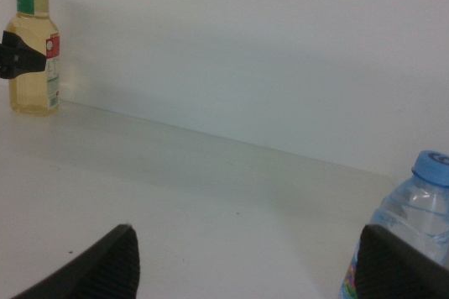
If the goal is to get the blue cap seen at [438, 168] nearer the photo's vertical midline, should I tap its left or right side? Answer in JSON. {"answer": "right"}
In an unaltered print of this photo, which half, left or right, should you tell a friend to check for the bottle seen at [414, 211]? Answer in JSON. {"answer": "right"}
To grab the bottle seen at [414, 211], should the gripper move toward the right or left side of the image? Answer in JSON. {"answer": "right"}
